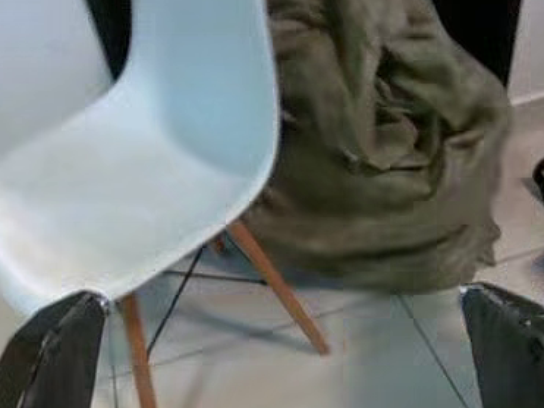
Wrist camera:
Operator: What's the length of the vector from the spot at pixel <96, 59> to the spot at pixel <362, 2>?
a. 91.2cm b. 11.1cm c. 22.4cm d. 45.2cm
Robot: d
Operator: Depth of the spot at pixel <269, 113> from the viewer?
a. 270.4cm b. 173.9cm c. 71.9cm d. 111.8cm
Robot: c
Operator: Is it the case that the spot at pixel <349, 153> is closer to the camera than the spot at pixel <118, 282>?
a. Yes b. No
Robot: b
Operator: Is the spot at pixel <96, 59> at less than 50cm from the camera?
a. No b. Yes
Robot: a
